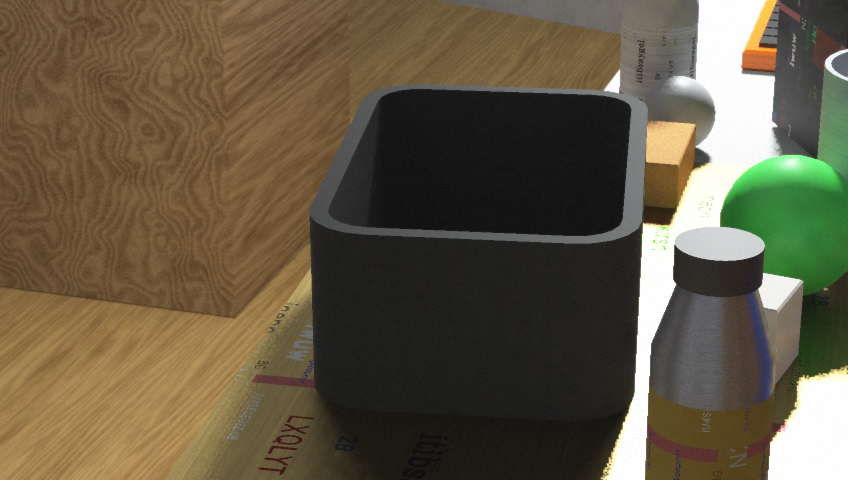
Question: in the picture how much farther away the ball at (682, 104) is than the bottle at (712, 364)
Answer: 44.7 cm

Question: in the picture how much farther away the point at (461, 160) is than the point at (355, 273)
Answer: 18.0 cm

Question: in the picture how much farther away the point at (249, 346) is than the point at (786, 326)
Answer: 223.4 cm

Question: in the picture how much farther away the point at (255, 207) is than the bin at (482, 288)
Answer: 240.2 cm

